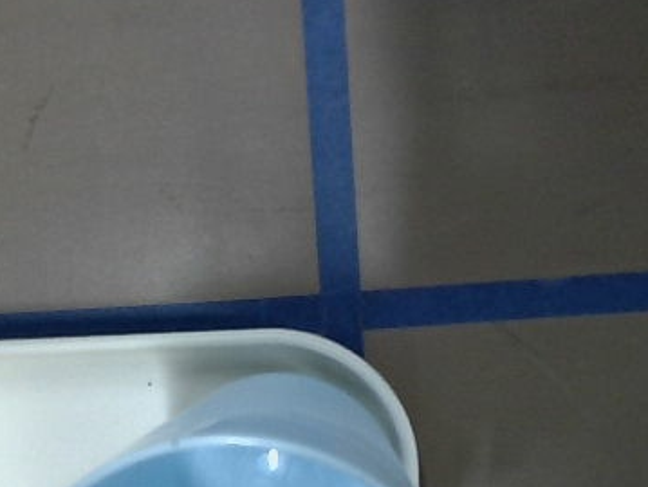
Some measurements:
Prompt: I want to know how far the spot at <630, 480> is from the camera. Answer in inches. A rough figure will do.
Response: 9 inches

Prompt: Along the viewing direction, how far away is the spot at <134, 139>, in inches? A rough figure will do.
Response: 9 inches

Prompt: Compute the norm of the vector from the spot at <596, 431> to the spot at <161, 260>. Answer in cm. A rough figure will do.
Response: 12 centimeters

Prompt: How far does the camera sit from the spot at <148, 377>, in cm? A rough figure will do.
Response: 22 centimeters

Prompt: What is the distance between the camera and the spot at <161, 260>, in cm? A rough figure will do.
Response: 22 centimeters

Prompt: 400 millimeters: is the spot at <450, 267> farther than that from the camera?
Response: no

